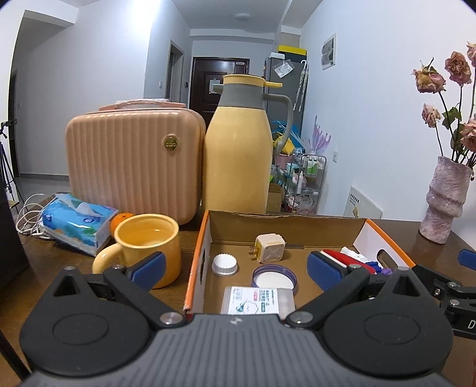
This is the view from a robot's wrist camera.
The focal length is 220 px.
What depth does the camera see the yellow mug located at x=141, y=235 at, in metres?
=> 0.332
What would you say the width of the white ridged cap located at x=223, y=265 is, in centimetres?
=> 3.9
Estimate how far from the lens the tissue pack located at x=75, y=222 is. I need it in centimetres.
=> 30.3
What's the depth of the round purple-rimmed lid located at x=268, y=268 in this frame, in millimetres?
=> 341
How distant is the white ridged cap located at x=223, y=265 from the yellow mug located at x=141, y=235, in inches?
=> 5.5
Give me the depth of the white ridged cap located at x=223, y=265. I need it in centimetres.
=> 33.0
